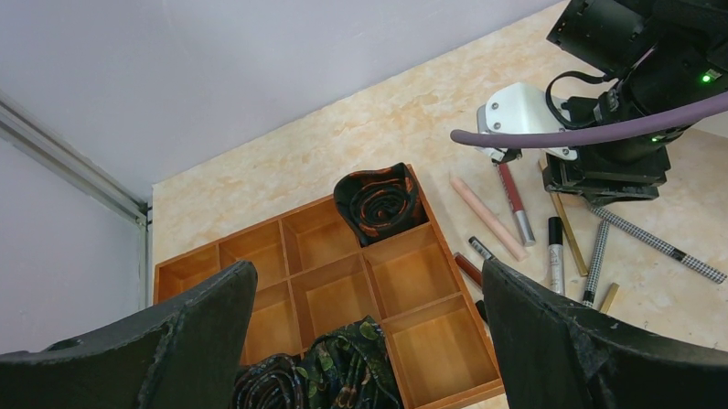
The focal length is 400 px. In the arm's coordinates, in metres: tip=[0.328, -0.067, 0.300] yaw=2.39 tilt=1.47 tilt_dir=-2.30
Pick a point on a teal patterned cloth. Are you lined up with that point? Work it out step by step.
Teal patterned cloth: at (345, 369)
Spot straight below the gripper: (447, 398)
Offset right in the picture ≈ -0.081 m
Offset up in the picture ≈ 0.018 m
Picture right, in the arm's axes = (cos(yaw), sin(yaw)) = (cos(2.39), sin(2.39)) = (-0.731, 0.683)
Picture up, in the arm's axes = (-sin(yaw), cos(yaw)) = (-0.683, -0.731)
Move = offset right × picture right + offset up × picture up = -0.081 × (-0.731, 0.683) + 0.018 × (-0.683, -0.731) = (0.047, -0.068) m
New position = tip + move = (0.328, -0.067) + (0.047, -0.068) = (0.375, -0.135) m
Distance to move = √(0.047² + (-0.068)²) = 0.083 m
Lined up (within 0.02 m)? 0.083 ≥ 0.02, so no
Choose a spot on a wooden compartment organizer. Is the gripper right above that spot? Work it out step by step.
Wooden compartment organizer: at (332, 282)
Spot straight below the gripper: (447, 398)
Offset right in the picture ≈ -0.119 m
Offset up in the picture ≈ 0.131 m
Picture right, in the arm's axes = (cos(yaw), sin(yaw)) = (cos(2.39), sin(2.39)) = (-0.731, 0.683)
Picture up, in the arm's axes = (-sin(yaw), cos(yaw)) = (-0.683, -0.731)
Move = offset right × picture right + offset up × picture up = -0.119 × (-0.731, 0.683) + 0.131 × (-0.683, -0.731) = (-0.002, -0.177) m
New position = tip + move = (0.328, -0.067) + (-0.002, -0.177) = (0.326, -0.244) m
Distance to move = √((-0.002)² + (-0.177)²) = 0.177 m
Lined up (within 0.02 m)? 0.177 ≥ 0.02, so no
